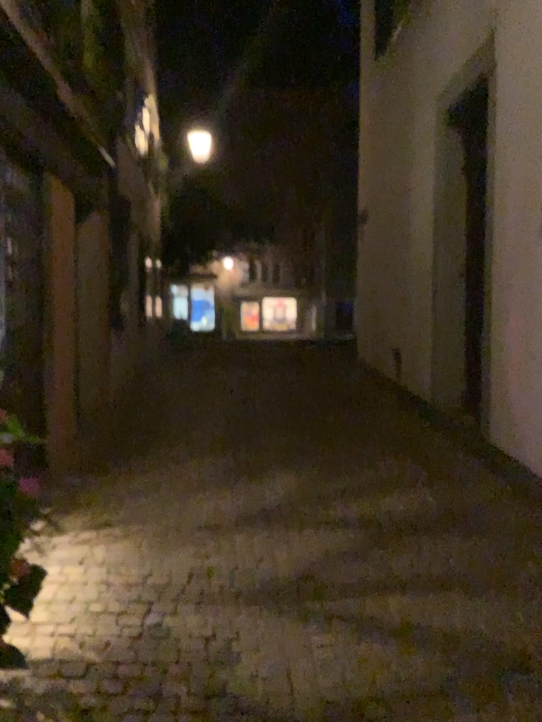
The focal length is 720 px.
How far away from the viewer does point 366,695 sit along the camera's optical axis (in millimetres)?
2410

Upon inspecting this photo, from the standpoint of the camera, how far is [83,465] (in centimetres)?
502

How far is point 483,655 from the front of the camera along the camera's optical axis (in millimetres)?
2627

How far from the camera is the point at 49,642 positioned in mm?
2697

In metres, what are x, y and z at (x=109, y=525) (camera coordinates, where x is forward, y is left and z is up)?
(3.88, 0.86, -0.88)

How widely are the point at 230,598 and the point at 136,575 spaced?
473 millimetres

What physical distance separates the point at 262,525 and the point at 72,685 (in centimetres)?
164

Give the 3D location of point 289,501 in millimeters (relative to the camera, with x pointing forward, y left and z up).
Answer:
(4324, -113, -840)

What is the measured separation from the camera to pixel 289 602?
3066 mm

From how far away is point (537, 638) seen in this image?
2729 mm

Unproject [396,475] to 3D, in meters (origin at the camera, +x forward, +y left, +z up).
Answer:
(4.81, -0.84, -0.76)

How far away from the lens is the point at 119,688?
7.97ft

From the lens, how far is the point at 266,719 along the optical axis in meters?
2.29

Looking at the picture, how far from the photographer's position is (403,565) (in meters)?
3.42
